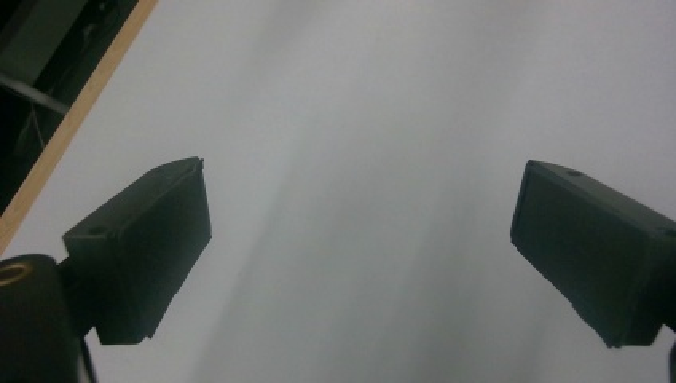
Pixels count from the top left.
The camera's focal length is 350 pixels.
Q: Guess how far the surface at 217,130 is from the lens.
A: 23.8 centimeters
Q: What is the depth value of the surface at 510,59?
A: 18.1 centimeters
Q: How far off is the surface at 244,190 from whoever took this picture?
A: 21.2 centimeters
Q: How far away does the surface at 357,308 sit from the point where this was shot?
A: 16.7 centimeters
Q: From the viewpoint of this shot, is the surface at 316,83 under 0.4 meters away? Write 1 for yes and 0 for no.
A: 1
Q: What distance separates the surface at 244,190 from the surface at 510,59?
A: 16.6 centimeters
